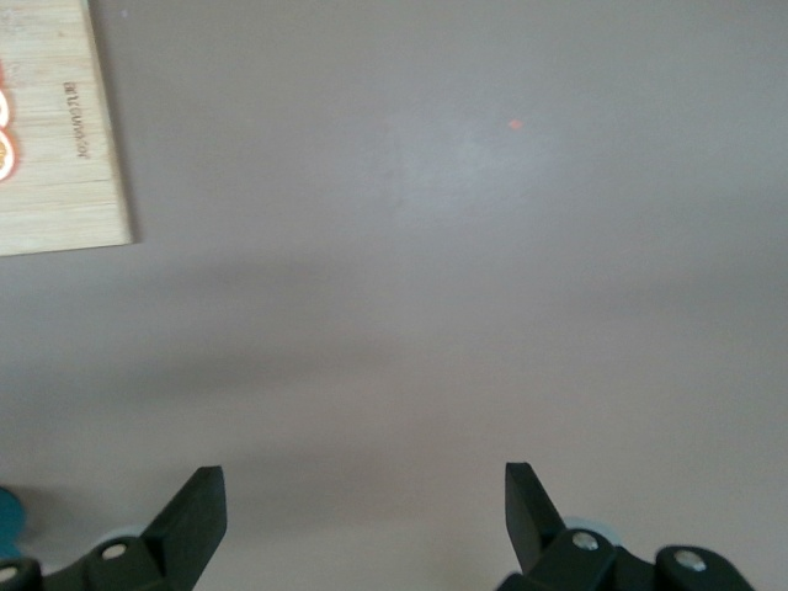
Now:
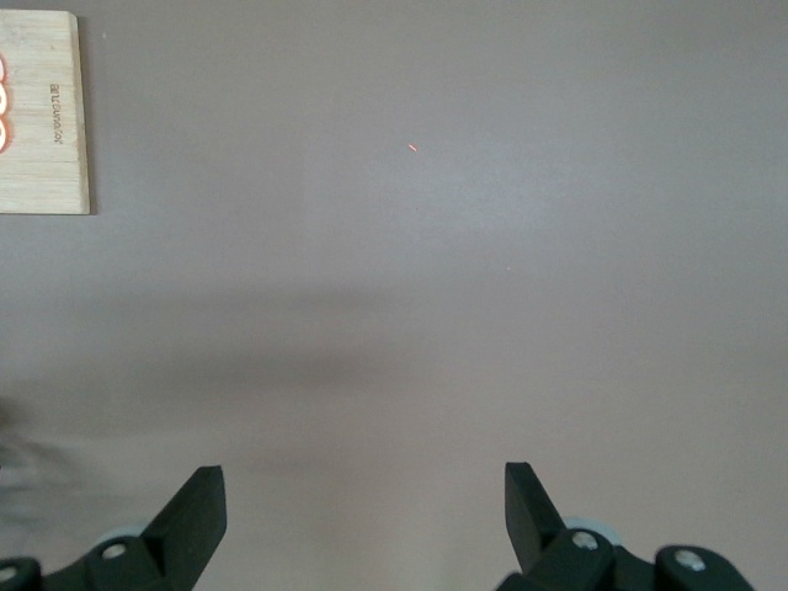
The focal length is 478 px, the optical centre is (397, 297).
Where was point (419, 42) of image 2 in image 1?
out of view
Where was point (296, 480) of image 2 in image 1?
[412, 516]
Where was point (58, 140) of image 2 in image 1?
[83, 155]
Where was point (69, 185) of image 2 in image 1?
[105, 210]
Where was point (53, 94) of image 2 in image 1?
[69, 95]
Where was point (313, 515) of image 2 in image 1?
[434, 550]
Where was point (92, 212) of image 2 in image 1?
[136, 240]
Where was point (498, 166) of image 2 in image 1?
[611, 137]
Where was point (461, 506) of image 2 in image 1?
[591, 513]
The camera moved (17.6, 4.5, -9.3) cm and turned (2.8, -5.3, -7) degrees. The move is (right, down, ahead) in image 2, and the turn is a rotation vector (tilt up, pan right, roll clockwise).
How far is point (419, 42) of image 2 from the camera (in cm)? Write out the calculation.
Match in image 1: out of view, so can't triangulate
Estimated depth ~ 58.0 cm
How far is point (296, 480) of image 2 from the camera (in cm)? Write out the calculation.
Match in image 1: (412, 516)
Lens distortion: small
Without the rotation = (412, 516) rotated by (-2.8, 5.3, 7) degrees = (428, 549)
Disparity in x = 428 - 296 = 132 px
Pixels from centre = 428 - 397 = 31 px
Depth = (focal length * move right - pixels from centre * move ahead) / disparity = (478 * 17.6 - 31 * (-9.3)) / 132 = (8412.8 - (-288.3)) / 132 = 8701.1 / 132 = 65.9 cm
